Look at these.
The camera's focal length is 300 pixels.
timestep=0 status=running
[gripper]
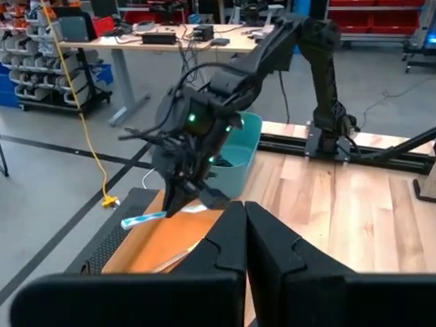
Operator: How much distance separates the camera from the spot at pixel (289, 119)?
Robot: 277 centimetres
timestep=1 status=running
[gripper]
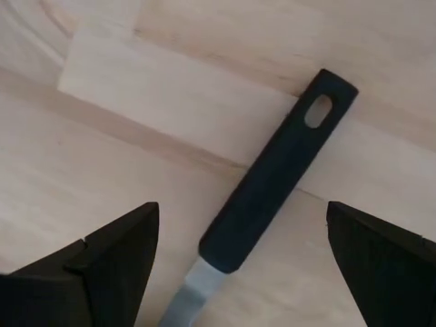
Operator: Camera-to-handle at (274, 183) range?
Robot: 15 centimetres
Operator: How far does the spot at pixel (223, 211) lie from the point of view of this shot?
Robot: 16 centimetres
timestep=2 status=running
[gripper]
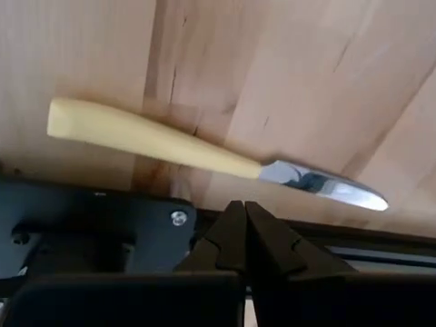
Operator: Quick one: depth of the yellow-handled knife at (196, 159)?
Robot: 16 centimetres
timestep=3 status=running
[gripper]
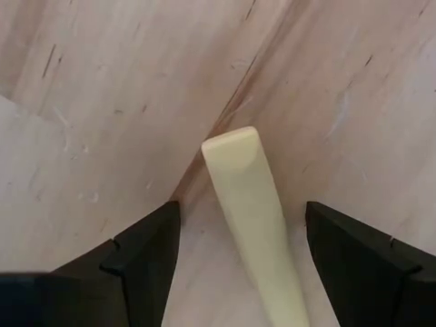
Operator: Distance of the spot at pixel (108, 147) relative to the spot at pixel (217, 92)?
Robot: 4 centimetres
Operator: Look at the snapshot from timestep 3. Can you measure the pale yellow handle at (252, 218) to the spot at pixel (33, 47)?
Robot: 9 centimetres
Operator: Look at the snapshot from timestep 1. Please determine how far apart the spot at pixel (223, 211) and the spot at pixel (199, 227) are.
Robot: 2 centimetres
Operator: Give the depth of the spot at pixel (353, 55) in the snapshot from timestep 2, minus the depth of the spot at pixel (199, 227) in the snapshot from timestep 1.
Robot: -4 centimetres
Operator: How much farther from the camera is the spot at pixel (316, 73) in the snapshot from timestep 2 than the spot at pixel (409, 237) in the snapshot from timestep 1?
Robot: 7 centimetres
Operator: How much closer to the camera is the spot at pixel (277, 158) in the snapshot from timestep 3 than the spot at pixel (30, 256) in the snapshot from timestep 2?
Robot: 6 centimetres
